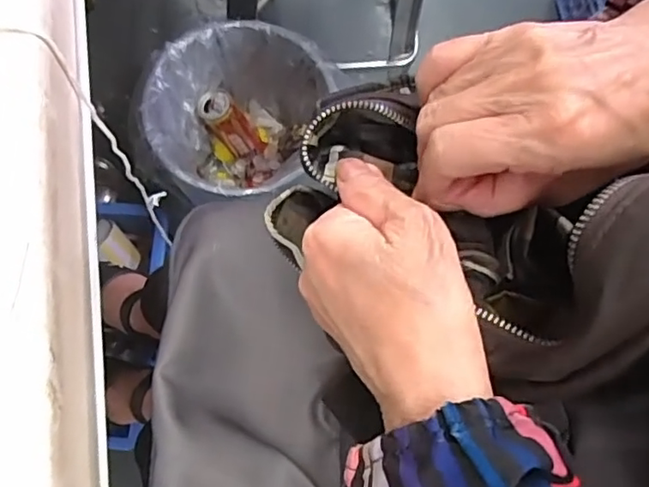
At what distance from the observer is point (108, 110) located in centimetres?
100.0

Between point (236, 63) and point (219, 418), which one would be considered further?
point (236, 63)

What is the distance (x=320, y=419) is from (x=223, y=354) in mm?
82

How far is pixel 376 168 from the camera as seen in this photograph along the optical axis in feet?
0.863

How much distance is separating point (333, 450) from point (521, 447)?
0.791 feet

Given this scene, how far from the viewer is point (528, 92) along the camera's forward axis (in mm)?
218

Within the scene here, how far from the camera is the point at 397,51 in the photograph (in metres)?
1.006

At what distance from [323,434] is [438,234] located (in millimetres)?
229

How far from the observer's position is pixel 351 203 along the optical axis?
0.246 meters

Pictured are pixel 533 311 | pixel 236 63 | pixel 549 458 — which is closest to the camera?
pixel 549 458

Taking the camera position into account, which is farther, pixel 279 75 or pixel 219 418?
pixel 279 75

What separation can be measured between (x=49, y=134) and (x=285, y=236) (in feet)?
0.416

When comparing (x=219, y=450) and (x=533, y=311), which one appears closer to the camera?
(x=533, y=311)

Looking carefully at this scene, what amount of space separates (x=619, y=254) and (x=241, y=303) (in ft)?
0.808

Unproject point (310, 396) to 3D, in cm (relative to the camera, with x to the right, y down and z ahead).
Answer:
(-1.1, 10.7, 40.3)

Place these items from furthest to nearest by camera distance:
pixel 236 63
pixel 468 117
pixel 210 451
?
1. pixel 236 63
2. pixel 210 451
3. pixel 468 117

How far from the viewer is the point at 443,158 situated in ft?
0.742

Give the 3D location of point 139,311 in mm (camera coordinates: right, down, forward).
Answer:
(-218, 80, 657)

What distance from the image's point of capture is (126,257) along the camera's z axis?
2.614 ft

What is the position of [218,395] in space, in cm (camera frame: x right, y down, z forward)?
(-7.3, 10.3, 38.3)

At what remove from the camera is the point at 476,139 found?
8.69 inches

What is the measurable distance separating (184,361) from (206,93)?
55.1cm

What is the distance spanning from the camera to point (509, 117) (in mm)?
220
